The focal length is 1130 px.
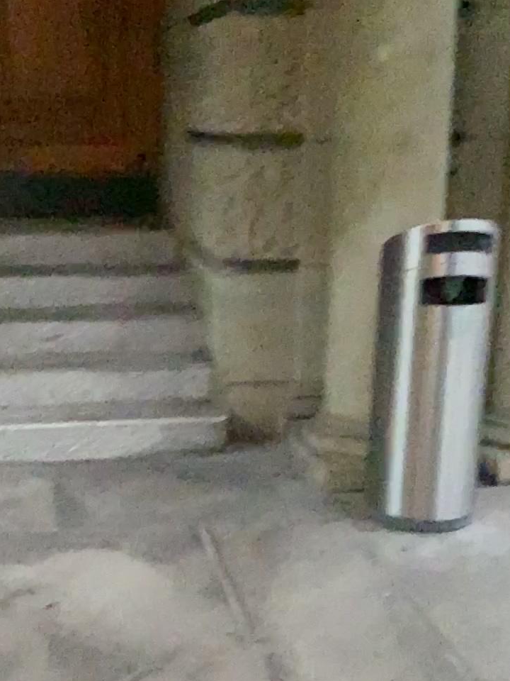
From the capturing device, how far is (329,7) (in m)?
4.06

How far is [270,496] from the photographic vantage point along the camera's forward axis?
4.27 metres

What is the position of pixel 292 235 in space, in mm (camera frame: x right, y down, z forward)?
(149, -418, 4567)

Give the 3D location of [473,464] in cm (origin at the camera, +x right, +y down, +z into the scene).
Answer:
(85, 48, 442)

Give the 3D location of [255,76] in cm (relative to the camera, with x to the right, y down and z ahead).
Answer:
(0, -105, 456)

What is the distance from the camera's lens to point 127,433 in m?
4.64

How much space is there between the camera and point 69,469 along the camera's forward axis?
14.5 feet

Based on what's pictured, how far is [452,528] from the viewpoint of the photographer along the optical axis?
12.9ft

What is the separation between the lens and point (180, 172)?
5024mm

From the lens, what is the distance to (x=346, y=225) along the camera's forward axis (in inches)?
163

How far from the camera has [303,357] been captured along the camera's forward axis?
459 centimetres

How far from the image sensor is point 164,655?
2.97 meters
